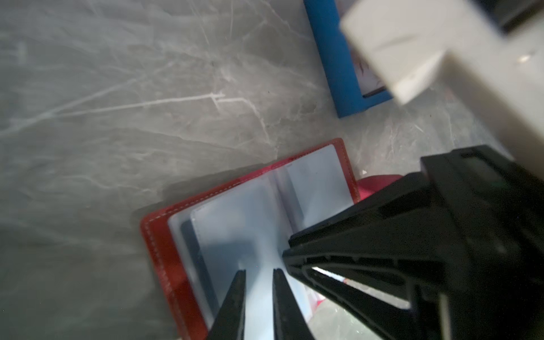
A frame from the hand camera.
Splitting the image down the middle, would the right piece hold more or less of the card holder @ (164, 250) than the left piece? Less.
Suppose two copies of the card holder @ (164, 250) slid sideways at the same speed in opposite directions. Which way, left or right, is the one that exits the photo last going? Right.
